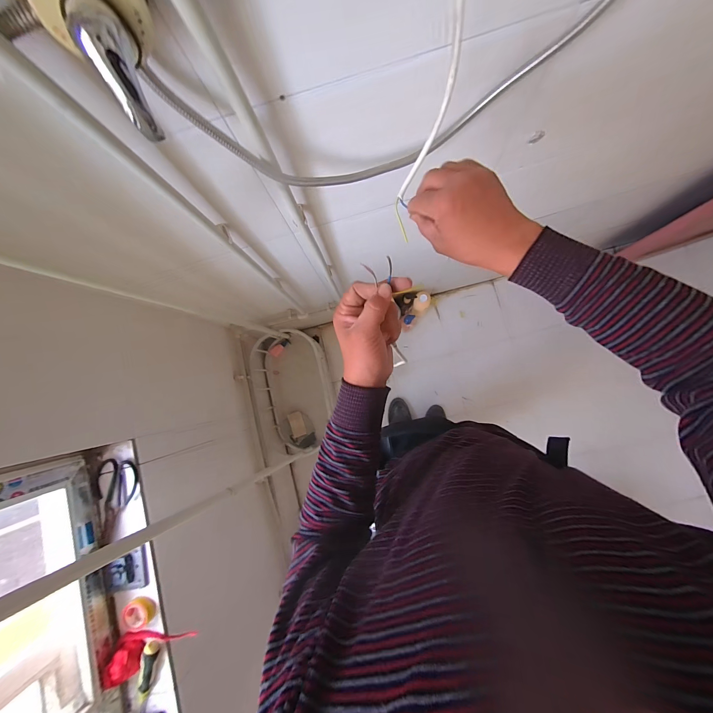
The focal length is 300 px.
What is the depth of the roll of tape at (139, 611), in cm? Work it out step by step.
Edges: (121, 613), (157, 613)
Actual span ~ 7.5 cm
Span in the image = 157 - 121 = 36 px
Distance from the camera = focal length * actual span / span in the image = 300 * 7.5 / 36 = 62.5 cm
